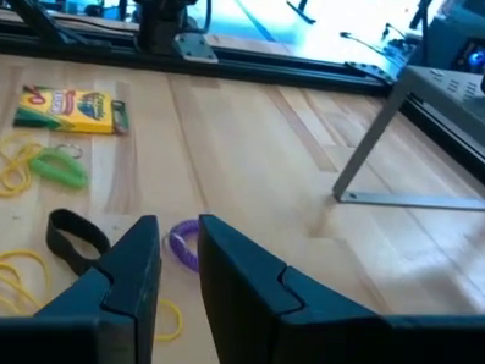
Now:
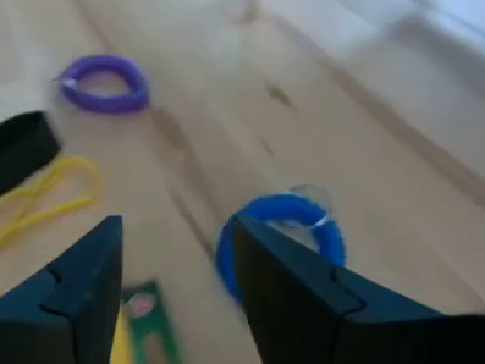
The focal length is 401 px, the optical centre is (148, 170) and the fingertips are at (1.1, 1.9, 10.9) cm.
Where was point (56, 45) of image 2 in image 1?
[169, 194]
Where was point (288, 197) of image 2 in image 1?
out of view
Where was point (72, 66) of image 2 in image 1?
[182, 222]
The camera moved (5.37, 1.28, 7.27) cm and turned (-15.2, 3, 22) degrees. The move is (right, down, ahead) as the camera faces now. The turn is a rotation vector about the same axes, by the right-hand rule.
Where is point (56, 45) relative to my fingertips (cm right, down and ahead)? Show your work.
Match in image 1: (169, 194)
Lens distortion: small
With the camera's turn undone = (169, 194) rotated by (15.2, -3, -22) degrees = (136, 83)
Shift in x = 136 - 56 = 80 px
Pixels from centre = 136 - 148 = -12 px
Depth = (focal length * move right - pixels from centre * move ahead) / shift = (401 * 5.37 - (-12) * 7.27) / 80 = (2153.37 - (-87.24)) / 80 = 2240.61 / 80 = 28.0 cm
Right of the camera = (x - centre x) * depth / focal length = (56 - 148) * 28.0 / 401 = -6.4 cm
Down from the camera = (y - centre y) * depth / focal length = (45 - 170) * 28.0 / 401 = -8.7 cm
From the fingertips = (right, down, depth) - fingertips = (-6.4, -8.7, 28.0) - (1.1, 1.9, 10.9) = (-7.5, -10.6, 17.1) cm
Is that point where the fingertips would close? no
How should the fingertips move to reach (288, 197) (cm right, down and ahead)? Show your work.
Match in image 1: out of view, so can't triangulate
Depth ~ 18.1 cm
Right of the camera = (x - centre x) * depth / focal length = (288 - 148) * 18.1 / 401 = 6.3 cm
Down from the camera = (y - centre y) * depth / focal length = (197 - 170) * 18.1 / 401 = 1.2 cm
From the fingertips = (right, down, depth) - fingertips = (6.3, 1.2, 18.1) - (1.1, 1.9, 10.9) = (5.2, -0.7, 7.2) cm
Is that point where the fingertips would close? no
